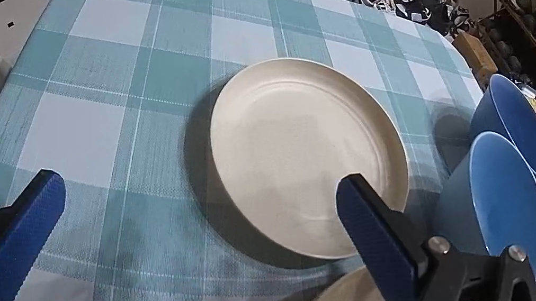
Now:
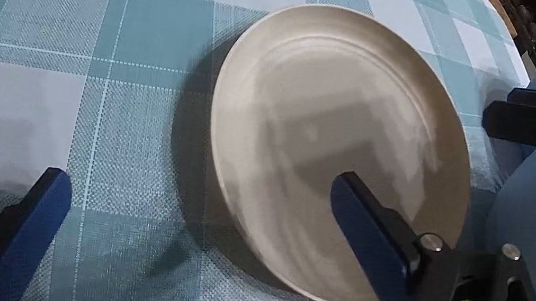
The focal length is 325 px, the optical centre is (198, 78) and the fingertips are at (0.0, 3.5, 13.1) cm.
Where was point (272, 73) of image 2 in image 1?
[253, 106]
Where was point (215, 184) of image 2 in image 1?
[215, 176]
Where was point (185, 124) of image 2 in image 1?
[193, 139]
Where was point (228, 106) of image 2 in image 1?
[222, 127]
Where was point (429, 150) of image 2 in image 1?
[376, 162]
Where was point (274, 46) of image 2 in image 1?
[254, 87]
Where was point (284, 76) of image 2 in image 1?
[262, 108]
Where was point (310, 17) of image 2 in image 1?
[280, 67]
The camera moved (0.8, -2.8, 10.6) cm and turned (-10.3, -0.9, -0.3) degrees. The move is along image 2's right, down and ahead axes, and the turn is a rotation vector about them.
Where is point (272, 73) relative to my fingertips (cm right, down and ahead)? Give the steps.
Match in image 1: (253, 106)
Lens distortion: small
With the camera's turn undone = (253, 106) rotated by (10.3, 0.9, 0.3) degrees = (258, 48)
Parallax in y = 48 − 73 = -25 px
Pixels from centre = 48 − 78 = -30 px
Depth = (focal length × move down − pixels from centre × move ahead) ÷ parallax = (325 × (-2.8) − (-30) × 10.6) ÷ (-25) = (-910 − (-318)) ÷ (-25) = -592 ÷ (-25) = 23.7 cm
Right of the camera = (x − centre x) × depth ÷ focal length = (272 − 198) × 23.7 ÷ 325 = 5.4 cm
Down from the camera = (y − centre y) × depth ÷ focal length = (73 − 78) × 23.7 ÷ 325 = -0.4 cm
Offset = (right, down, depth) − fingertips = (5.4, -0.4, 23.7) − (0.0, 3.5, 13.1) = (5.4, -3.9, 10.6) cm
Would closing now pinch that exact spot? no
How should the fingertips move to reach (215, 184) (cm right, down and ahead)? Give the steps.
Match in image 1: (215, 176)
Lens distortion: small
With the camera's turn undone = (215, 176) rotated by (10.3, 0.9, 0.3) degrees = (219, 115)
Parallax in y = 115 − 184 = -69 px
Pixels from centre = 115 − 78 = 37 px
Depth = (focal length × move down − pixels from centre × move ahead) ÷ parallax = (325 × (-2.8) − 37 × 10.6) ÷ (-69) = (-910 − 392.2) ÷ (-69) = -1302.2 ÷ (-69) = 18.9 cm
Right of the camera ≈ 1.0 cm
Down from the camera ≈ 6.4 cm
Offset = (right, down, depth) − fingertips = (1.0, 6.4, 18.9) − (0.0, 3.5, 13.1) = (1.0, 2.9, 5.8) cm
Would closing now pinch that exact spot? no
